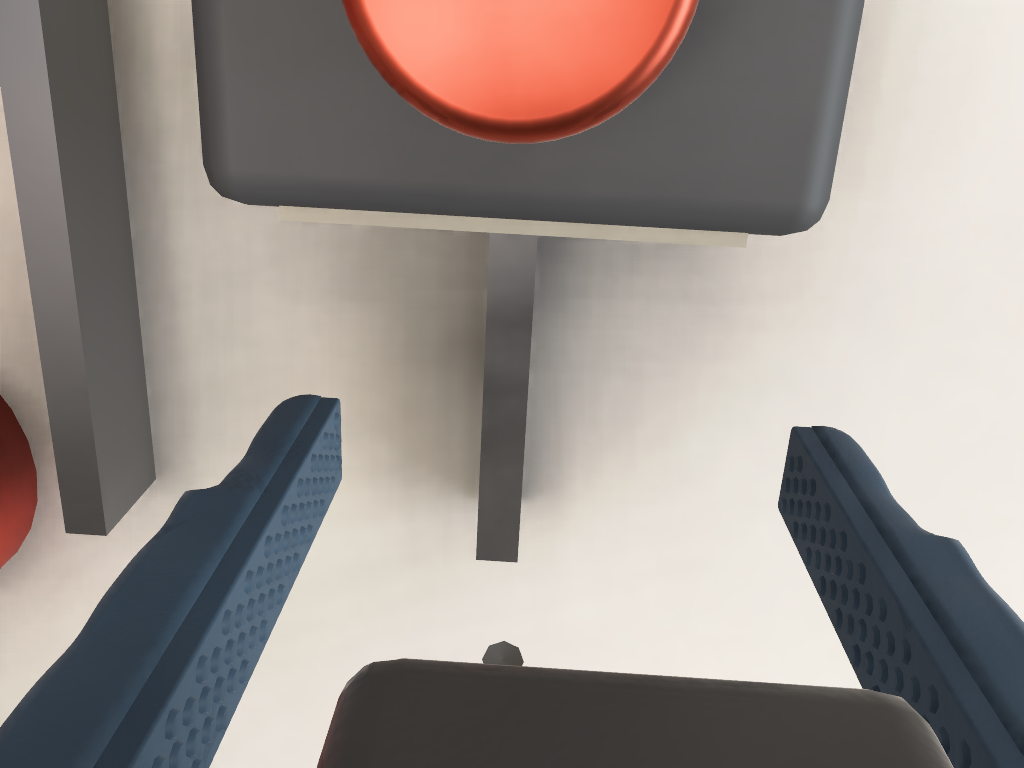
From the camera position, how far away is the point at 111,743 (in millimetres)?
85

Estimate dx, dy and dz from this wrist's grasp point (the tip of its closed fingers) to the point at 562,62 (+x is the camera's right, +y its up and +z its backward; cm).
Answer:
(-0.2, 5.8, 4.0)

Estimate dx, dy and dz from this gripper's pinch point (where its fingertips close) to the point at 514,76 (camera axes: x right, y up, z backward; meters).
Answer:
(-0.009, 0.056, 0.039)

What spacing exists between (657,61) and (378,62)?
0.039 m

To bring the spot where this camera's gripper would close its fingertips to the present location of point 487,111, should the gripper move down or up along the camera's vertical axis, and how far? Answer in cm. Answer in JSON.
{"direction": "up", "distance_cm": 5.2}

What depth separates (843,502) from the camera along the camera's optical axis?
0.137m

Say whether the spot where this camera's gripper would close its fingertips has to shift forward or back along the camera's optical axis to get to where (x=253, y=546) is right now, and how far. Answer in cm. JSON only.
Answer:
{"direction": "back", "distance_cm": 5.0}

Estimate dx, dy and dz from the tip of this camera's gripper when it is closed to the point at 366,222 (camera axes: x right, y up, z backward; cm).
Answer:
(-3.7, 4.4, -0.9)

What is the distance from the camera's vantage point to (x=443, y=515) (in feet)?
0.824

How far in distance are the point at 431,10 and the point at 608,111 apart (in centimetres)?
2.8

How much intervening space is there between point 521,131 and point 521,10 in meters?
0.016

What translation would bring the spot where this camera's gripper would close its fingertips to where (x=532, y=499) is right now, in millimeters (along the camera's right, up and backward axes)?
(-4, -19, -80)

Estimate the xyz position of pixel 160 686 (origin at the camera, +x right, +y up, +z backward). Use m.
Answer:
(-0.036, -0.031, -0.093)

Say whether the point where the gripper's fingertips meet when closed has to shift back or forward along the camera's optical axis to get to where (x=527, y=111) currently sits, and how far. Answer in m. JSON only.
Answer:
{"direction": "back", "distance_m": 0.037}

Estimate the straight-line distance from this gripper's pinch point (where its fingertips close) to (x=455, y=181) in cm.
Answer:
5.3

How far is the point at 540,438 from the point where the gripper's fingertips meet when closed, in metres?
0.074

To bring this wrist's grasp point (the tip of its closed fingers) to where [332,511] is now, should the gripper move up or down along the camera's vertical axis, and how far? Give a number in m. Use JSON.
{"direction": "down", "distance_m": 0.023}

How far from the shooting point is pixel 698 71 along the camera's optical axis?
0.160 m

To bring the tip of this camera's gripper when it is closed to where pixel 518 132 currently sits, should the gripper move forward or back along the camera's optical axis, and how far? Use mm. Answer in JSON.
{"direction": "back", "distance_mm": 35}

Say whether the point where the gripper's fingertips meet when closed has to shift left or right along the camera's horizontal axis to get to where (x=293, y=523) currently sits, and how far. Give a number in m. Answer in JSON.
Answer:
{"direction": "left", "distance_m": 0.041}
